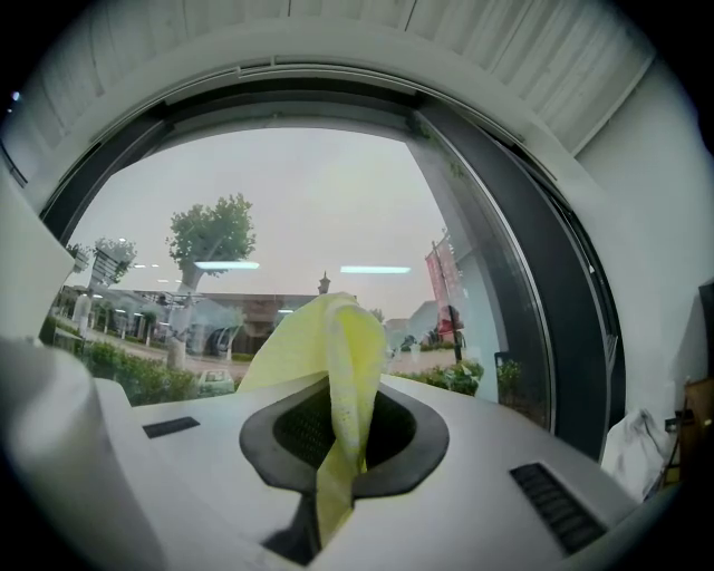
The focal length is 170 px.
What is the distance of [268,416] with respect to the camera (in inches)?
3.01

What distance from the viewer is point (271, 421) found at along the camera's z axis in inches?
2.97

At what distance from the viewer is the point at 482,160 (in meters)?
0.373

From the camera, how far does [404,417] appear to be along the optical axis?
0.257 feet

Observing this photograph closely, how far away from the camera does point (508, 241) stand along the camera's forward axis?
32.6 centimetres

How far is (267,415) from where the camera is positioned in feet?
0.252

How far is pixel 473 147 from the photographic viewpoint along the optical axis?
1.291ft

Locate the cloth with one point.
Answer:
(336,369)

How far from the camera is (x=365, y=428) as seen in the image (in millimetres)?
83
